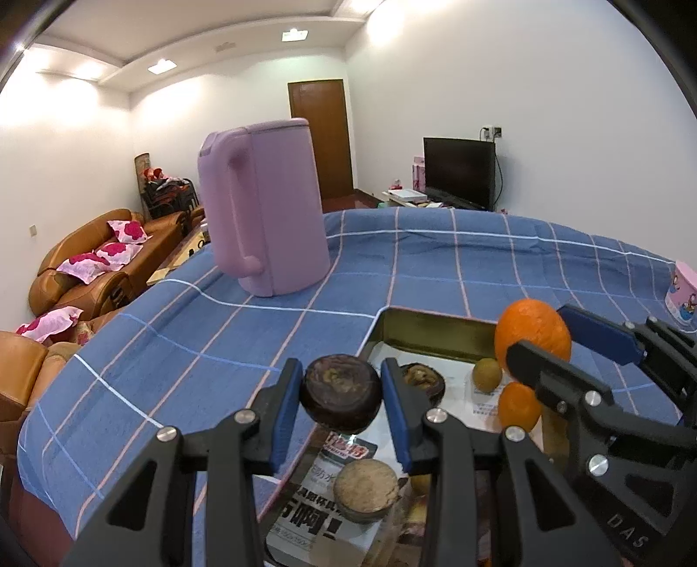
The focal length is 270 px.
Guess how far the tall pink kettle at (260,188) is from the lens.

26.8 cm.

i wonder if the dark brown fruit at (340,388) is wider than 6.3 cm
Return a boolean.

False

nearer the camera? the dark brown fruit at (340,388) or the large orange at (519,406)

The dark brown fruit.

